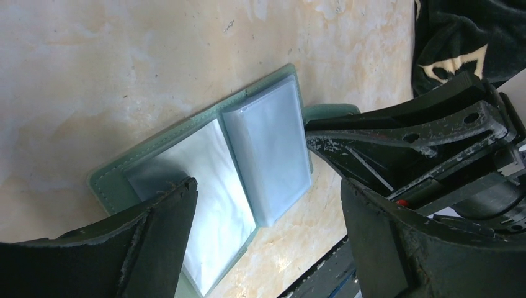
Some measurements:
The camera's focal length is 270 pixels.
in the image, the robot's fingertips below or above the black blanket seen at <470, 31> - below
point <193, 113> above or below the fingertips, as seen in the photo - above
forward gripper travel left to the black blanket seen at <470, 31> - 31.4 cm
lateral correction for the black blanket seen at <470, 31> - right 30.7 cm
